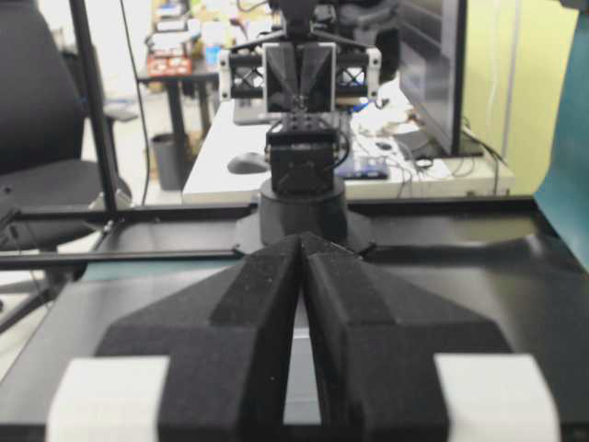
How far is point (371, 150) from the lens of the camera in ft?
4.063

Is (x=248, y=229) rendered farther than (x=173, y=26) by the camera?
No

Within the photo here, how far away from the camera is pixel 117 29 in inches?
142.69

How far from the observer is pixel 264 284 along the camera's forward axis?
4.25 inches

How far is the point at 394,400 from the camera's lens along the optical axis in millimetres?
70

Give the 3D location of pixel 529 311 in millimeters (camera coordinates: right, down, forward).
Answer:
(264, 91, 662)

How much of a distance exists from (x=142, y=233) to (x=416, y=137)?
0.694 meters

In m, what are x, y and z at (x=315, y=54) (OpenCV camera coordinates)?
(0.024, -0.171, 0.587)

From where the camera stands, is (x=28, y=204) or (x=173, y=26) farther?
(x=173, y=26)

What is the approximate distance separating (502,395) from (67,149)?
5.826 ft

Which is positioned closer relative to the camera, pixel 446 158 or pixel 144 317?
pixel 144 317

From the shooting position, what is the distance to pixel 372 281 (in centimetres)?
10.7

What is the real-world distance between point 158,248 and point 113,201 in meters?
0.128

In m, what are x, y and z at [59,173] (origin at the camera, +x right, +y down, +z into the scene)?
(-0.618, -0.149, 1.594)

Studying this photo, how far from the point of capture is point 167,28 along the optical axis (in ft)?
7.332

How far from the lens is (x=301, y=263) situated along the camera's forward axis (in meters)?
0.143

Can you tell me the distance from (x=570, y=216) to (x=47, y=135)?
136.3 cm

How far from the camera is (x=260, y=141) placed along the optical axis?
4.294ft

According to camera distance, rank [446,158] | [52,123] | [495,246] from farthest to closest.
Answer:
[52,123] → [446,158] → [495,246]

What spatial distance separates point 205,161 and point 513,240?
25.53 inches

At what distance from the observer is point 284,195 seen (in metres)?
0.729

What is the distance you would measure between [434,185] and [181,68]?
1.271m

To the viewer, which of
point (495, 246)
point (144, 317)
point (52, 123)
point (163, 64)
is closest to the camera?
point (144, 317)
